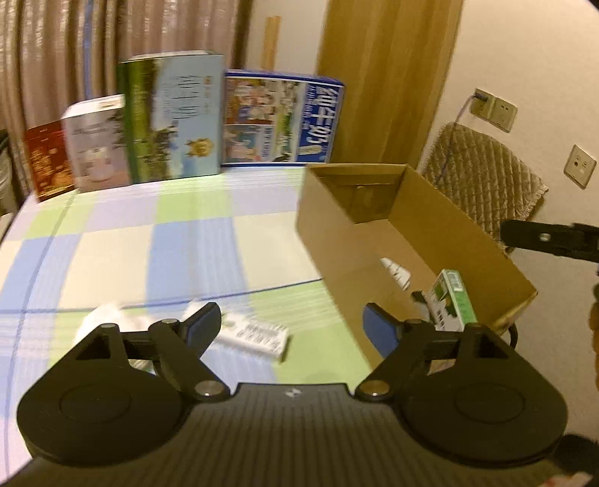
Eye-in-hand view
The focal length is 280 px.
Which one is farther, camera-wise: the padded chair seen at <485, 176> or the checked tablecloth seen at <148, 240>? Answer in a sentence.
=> Between the padded chair seen at <485, 176> and the checked tablecloth seen at <148, 240>, the one lying at greater depth is the padded chair.
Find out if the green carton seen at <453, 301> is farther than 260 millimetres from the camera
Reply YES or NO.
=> YES
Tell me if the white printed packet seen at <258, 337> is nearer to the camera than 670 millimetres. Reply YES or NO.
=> YES
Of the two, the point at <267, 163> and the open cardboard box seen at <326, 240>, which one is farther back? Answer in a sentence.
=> Of the point at <267, 163> and the open cardboard box seen at <326, 240>, the one farther from the camera is the point at <267, 163>.
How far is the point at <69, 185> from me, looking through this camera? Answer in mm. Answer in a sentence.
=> The estimated depth of the point at <69, 185> from the camera is 468 millimetres.
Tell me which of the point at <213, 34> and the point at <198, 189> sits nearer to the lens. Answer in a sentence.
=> Comparing the point at <213, 34> with the point at <198, 189>, the nearer to the camera is the point at <198, 189>.
